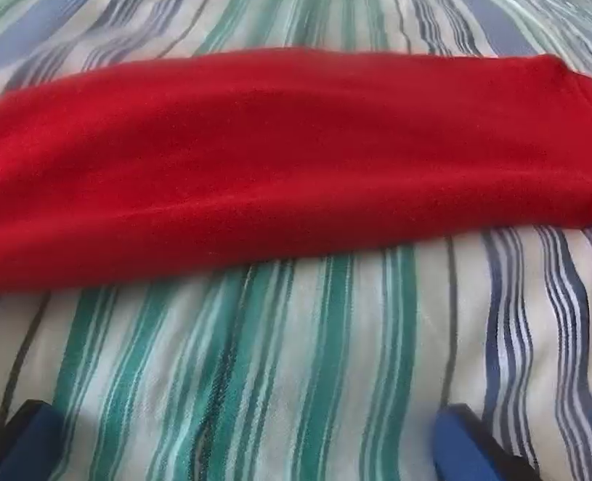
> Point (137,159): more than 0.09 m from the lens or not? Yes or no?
yes
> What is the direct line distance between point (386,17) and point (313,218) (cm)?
20.4 cm
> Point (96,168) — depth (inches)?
4.8 in
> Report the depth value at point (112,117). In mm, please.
129 mm
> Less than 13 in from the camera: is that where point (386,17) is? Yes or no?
yes
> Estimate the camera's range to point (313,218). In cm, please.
12.3 cm
